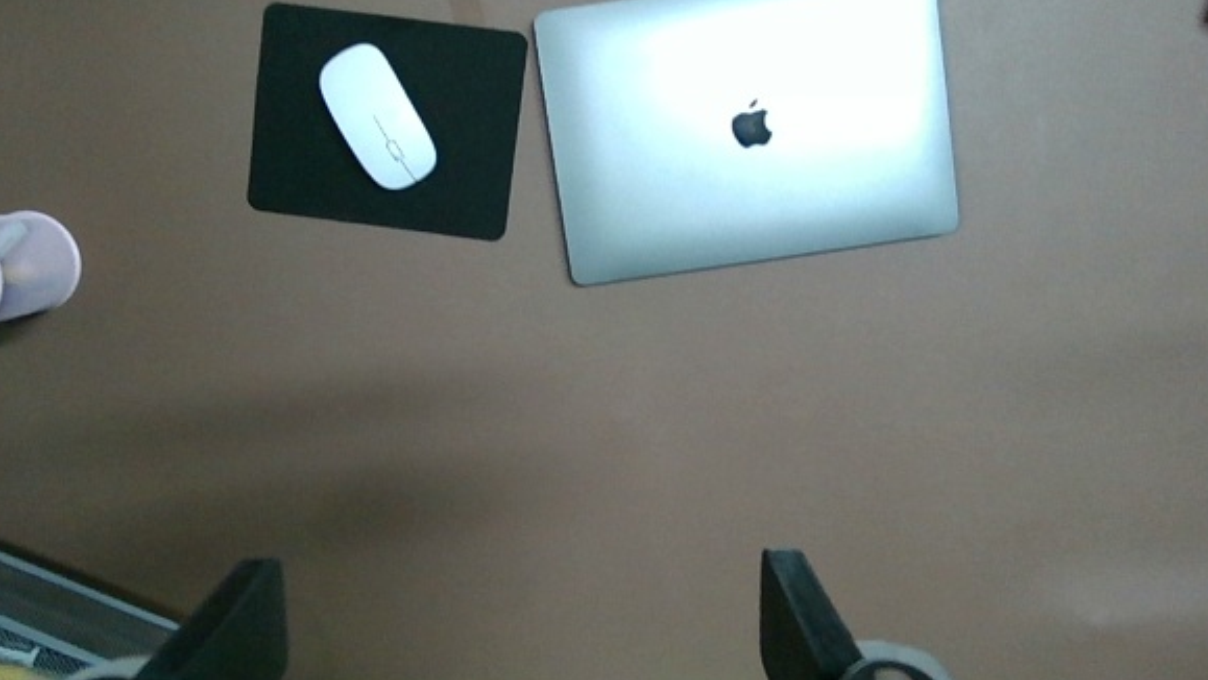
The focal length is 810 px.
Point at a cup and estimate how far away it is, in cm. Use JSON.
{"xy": [36, 276], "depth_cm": 60.6}
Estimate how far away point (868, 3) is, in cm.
60.7
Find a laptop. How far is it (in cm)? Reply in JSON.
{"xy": [741, 122], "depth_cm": 61.6}
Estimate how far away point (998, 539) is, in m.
0.652
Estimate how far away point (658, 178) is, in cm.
62.3
